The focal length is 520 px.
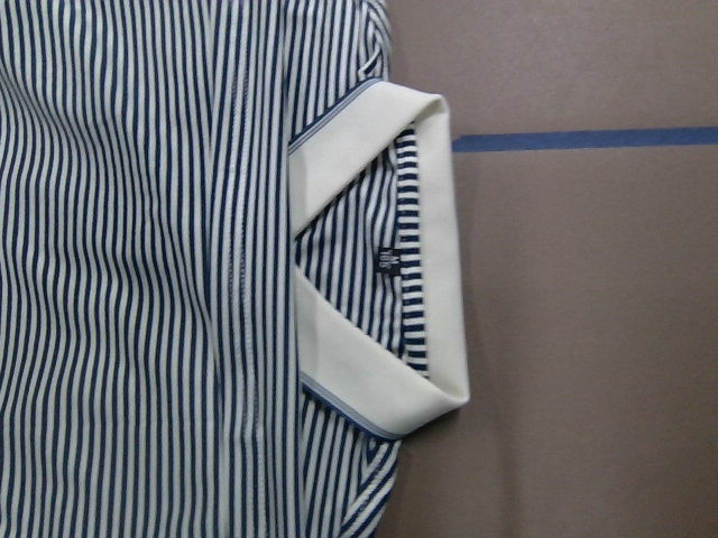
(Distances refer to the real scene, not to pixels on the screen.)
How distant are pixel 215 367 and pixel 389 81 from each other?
18.2 cm

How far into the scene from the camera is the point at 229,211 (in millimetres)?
279

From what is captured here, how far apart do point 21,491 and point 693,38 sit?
438 mm

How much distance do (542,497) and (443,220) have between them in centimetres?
14.6

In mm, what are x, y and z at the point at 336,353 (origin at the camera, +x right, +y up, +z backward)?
(-13, -44, -267)

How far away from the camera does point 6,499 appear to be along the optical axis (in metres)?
0.273

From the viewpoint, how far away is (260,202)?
0.279 m

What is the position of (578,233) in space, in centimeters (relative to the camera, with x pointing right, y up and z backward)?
(11.4, 1.8, -27.2)

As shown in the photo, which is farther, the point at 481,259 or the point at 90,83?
the point at 90,83

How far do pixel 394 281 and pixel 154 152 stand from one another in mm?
151

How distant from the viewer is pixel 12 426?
0.915 ft

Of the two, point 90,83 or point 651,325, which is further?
point 90,83

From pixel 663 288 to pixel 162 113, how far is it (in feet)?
0.937

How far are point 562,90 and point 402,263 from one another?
0.432 ft

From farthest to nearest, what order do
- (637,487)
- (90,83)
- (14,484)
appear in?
(90,83)
(14,484)
(637,487)

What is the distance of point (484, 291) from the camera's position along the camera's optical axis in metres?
0.272

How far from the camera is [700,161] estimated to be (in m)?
0.272

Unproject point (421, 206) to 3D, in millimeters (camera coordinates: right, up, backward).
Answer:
(32, 32, -273)

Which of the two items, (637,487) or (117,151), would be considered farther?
(117,151)

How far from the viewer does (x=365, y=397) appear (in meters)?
0.259

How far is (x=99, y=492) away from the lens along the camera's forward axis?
268mm

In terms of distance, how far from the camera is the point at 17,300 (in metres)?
0.288

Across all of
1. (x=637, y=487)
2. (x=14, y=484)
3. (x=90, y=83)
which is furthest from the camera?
(x=90, y=83)
